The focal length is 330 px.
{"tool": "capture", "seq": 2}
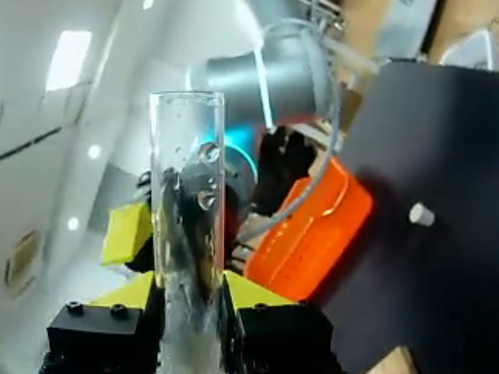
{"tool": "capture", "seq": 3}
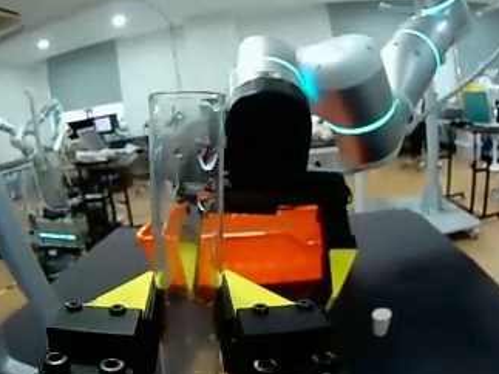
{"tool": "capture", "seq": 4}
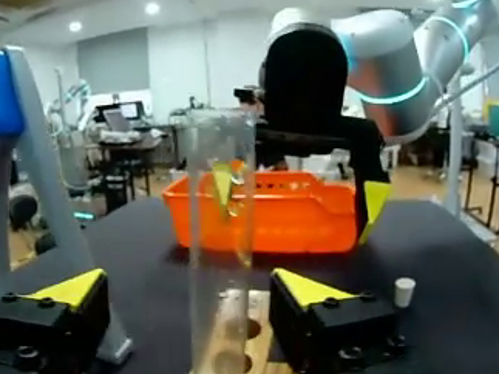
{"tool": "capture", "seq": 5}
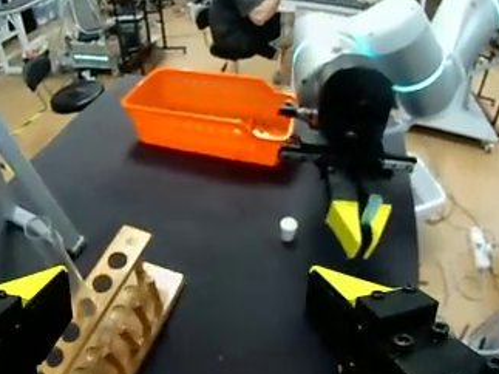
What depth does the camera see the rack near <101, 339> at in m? 0.3
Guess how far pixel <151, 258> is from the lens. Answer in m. 0.4
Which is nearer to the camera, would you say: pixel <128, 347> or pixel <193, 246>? pixel <128, 347>
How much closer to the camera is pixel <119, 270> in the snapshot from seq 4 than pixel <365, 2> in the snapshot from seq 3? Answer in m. 4.3
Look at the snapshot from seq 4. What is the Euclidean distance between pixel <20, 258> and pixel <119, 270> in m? 2.1
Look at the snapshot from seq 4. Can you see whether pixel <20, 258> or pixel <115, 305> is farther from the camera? pixel <20, 258>
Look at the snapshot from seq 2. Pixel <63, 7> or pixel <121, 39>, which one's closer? pixel <63, 7>
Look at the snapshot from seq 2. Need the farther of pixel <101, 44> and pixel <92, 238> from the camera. pixel <92, 238>
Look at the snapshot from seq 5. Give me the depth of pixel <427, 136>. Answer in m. 1.9
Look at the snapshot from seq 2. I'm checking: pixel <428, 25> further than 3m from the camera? no
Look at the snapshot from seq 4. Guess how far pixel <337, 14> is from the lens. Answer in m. 4.8
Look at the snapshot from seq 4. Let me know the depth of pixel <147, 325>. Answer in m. 0.3
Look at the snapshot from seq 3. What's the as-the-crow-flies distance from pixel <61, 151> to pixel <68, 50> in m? 3.3
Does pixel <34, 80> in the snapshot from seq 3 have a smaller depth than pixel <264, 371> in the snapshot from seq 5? no
